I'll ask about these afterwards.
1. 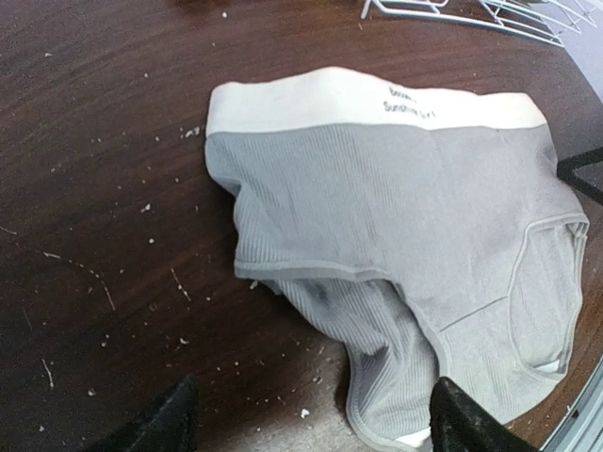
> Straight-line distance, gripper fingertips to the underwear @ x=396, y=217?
11.6 centimetres
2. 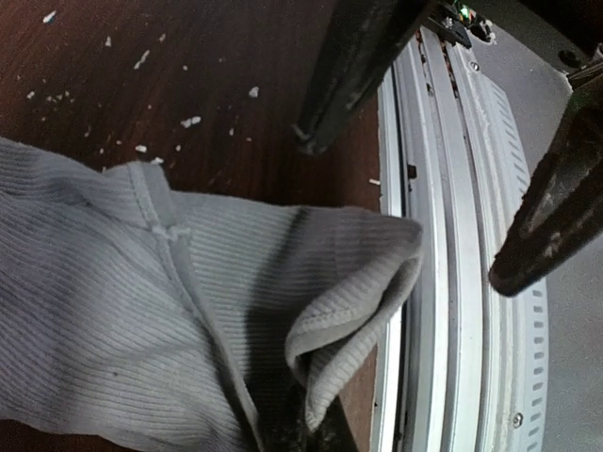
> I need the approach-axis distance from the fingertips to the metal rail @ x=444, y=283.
6.3 centimetres
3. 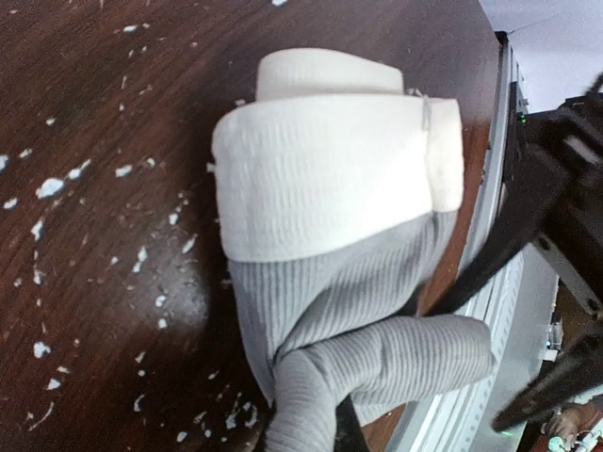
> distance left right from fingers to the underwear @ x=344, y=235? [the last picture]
right by 0.7 centimetres
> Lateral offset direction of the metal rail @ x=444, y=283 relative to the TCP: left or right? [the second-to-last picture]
right
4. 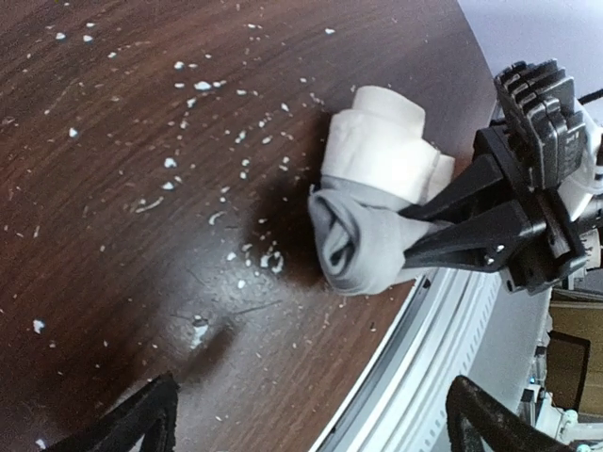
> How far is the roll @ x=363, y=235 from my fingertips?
7.0 centimetres
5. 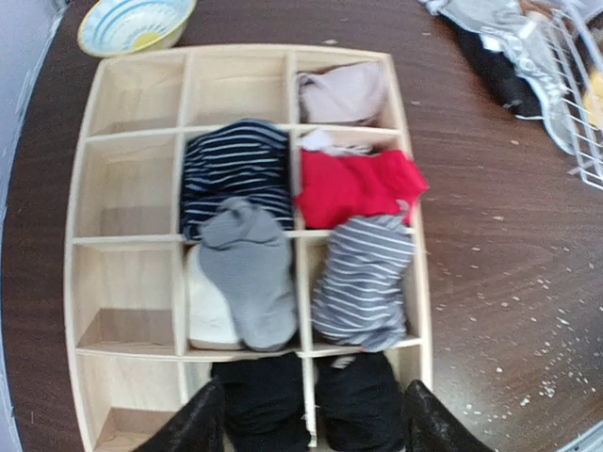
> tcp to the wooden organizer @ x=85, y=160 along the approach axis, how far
14.3 centimetres
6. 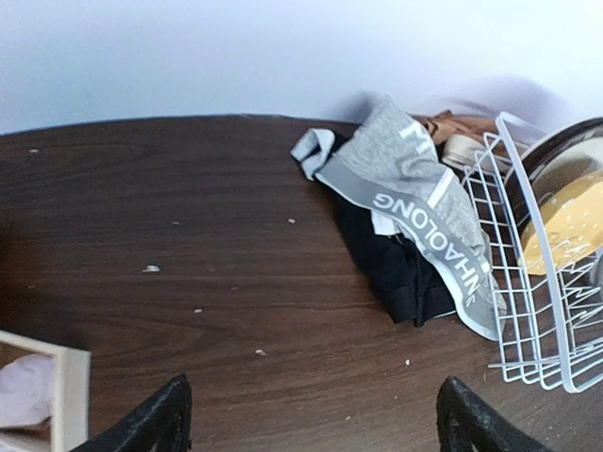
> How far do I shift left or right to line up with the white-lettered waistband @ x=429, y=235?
right by 11.3 centimetres
